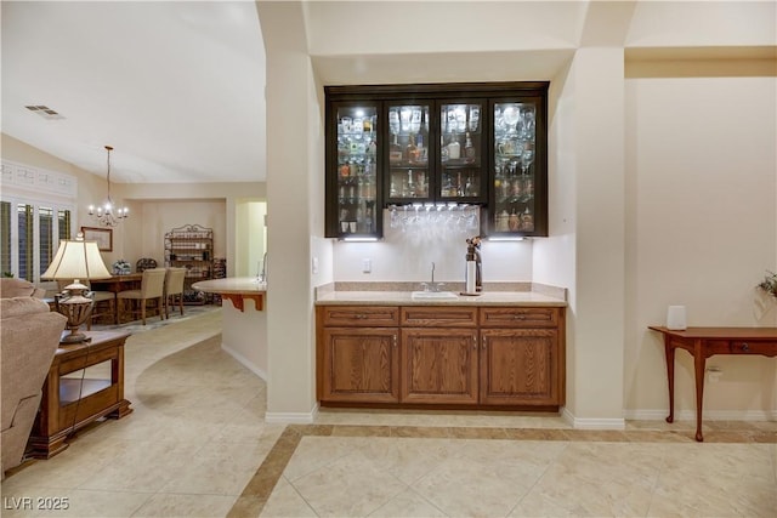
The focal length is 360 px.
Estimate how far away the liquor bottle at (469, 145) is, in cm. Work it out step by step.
Endpoints: (469, 131), (469, 163)
Real span ≈ 27.9 cm
Span in the image = 163 − 131 = 32 px
Distance = focal length × real span ÷ span in the image = 360 × 27.9 ÷ 32 = 313.9 cm
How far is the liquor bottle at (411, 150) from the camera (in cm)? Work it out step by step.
Endpoints: (410, 134), (413, 163)
Real span ≈ 25.0 cm
Span in the image = √((413 − 410)² + (163 − 134)²) = 29 px
Distance = focal length × real span ÷ span in the image = 360 × 25.0 ÷ 29 = 310.3 cm
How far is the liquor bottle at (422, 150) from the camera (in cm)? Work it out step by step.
Endpoints: (422, 134), (421, 164)
Real span ≈ 26.4 cm
Span in the image = √((422 − 421)² + (164 − 134)²) = 30 px
Distance = focal length × real span ÷ span in the image = 360 × 26.4 ÷ 30 = 316.8 cm
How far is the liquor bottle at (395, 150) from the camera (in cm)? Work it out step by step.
Endpoints: (395, 134), (395, 162)
Real span ≈ 24.3 cm
Span in the image = 162 − 134 = 28 px
Distance = focal length × real span ÷ span in the image = 360 × 24.3 ÷ 28 = 312.4 cm
